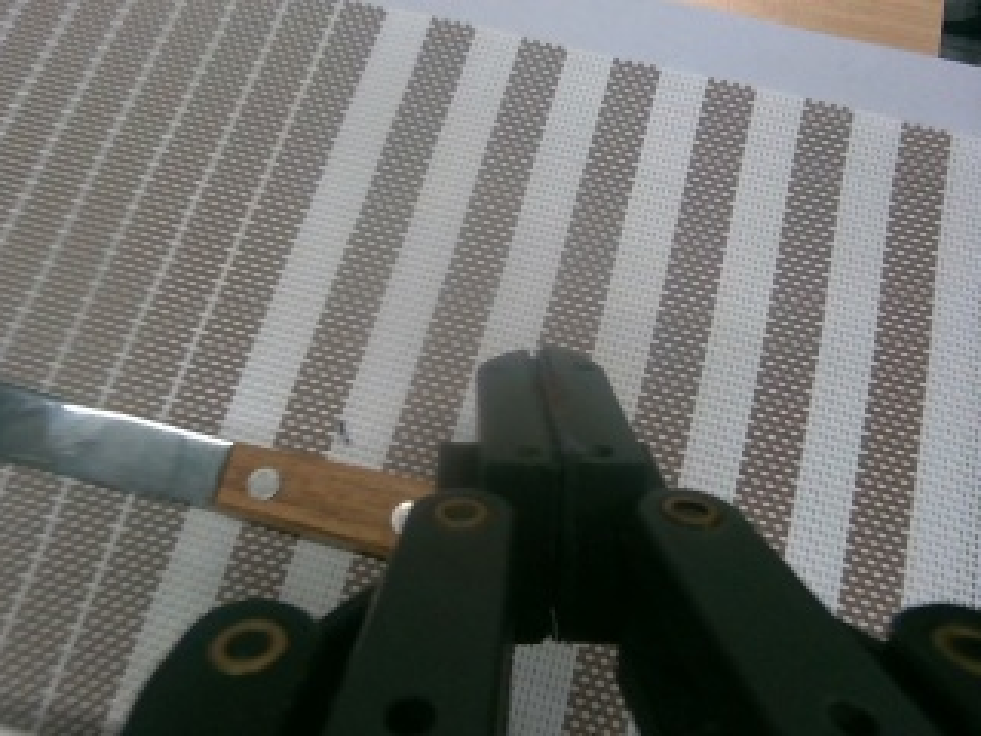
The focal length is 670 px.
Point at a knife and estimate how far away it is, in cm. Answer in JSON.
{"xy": [311, 498], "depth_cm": 11.9}
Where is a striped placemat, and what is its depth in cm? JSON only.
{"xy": [209, 216], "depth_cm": 14.7}
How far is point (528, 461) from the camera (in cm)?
8.0
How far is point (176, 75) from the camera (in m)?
0.158
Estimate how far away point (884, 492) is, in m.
0.131
